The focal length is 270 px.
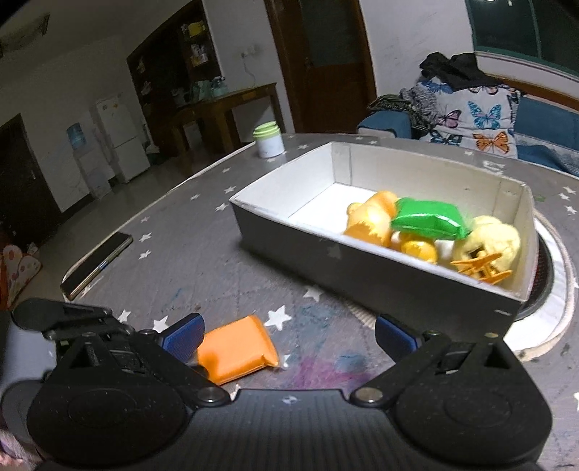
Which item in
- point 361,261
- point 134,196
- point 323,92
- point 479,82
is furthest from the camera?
point 134,196

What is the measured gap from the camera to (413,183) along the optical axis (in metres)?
0.310

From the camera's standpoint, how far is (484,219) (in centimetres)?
19.7

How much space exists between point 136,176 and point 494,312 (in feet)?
14.865

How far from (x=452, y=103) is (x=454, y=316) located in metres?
1.537

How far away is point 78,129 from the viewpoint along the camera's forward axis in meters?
2.771

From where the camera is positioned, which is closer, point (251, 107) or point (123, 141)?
point (251, 107)

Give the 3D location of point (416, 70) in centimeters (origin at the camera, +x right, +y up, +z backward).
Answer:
(89.7, 126.2, -142.8)

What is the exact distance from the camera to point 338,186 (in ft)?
1.280

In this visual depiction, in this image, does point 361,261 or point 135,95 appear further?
point 135,95

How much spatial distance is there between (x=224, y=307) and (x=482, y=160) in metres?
0.513

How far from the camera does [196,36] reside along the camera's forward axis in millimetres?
2236

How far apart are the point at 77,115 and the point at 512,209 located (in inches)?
181.98

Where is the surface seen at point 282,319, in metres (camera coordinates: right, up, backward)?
(-0.006, -0.061, -0.232)

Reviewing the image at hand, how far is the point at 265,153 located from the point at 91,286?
1.481 ft

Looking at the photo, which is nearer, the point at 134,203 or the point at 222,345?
the point at 222,345

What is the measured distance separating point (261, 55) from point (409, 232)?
2588 mm

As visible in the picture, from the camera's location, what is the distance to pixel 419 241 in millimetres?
207

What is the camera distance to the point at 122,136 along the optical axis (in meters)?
3.178

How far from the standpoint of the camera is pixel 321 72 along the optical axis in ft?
6.579

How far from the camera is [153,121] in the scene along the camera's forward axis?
355.0 cm

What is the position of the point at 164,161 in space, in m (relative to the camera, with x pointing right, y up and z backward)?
(-2.025, 1.421, -3.841)

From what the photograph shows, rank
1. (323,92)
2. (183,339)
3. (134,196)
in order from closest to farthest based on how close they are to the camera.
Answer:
(183,339) < (323,92) < (134,196)
